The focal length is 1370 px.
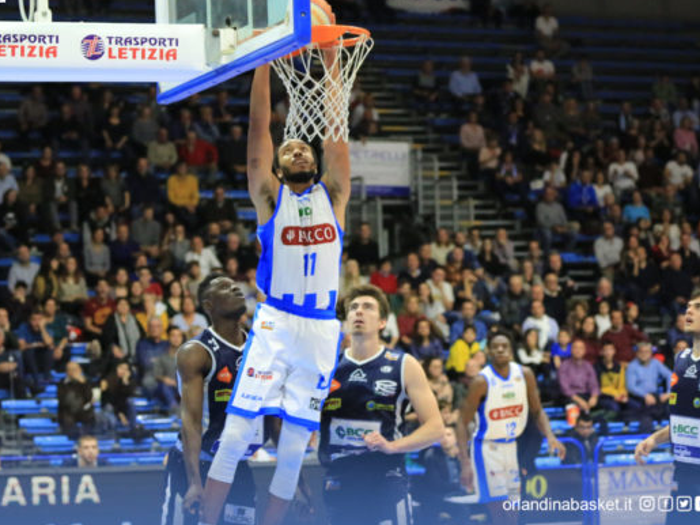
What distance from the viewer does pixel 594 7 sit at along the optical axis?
95.3 ft

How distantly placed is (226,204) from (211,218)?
1.19ft

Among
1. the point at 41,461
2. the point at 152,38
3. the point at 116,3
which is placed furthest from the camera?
the point at 116,3

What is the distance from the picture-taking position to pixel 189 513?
779 cm

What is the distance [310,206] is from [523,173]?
48.5 ft

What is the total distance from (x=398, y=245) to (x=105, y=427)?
7.95m

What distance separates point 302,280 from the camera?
7.72 m

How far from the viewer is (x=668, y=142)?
23.5 metres

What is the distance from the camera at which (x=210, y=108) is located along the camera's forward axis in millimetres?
20365

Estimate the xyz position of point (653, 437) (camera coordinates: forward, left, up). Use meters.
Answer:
(9.00, -1.98, -1.14)

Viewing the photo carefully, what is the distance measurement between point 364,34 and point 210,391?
2.25m

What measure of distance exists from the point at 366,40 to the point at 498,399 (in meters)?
4.32

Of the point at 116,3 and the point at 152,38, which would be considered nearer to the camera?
the point at 152,38

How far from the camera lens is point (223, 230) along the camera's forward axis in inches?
710

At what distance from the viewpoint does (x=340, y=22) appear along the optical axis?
24.0 m

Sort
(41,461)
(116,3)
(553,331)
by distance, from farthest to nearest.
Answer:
(116,3) > (553,331) > (41,461)

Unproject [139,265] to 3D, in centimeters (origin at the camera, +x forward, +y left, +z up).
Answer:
(1668, 258, -4)

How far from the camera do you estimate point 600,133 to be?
23.9 meters

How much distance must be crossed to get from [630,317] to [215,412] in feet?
35.1

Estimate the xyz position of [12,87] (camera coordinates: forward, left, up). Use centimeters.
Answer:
(2146, 533, 276)

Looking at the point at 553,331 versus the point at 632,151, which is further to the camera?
the point at 632,151

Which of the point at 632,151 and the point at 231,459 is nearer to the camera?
the point at 231,459

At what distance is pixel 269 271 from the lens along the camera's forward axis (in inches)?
309
